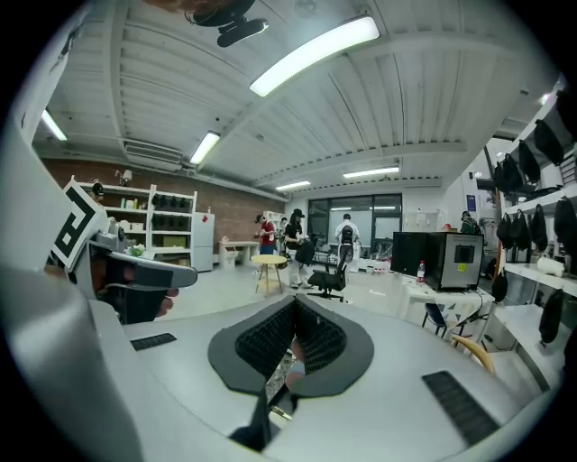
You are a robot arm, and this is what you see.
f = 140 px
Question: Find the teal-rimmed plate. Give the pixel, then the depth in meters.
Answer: The camera can't see the teal-rimmed plate from here.

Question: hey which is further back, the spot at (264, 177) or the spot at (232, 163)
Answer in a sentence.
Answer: For the spot at (264, 177) versus the spot at (232, 163), the deeper object is the spot at (264, 177).

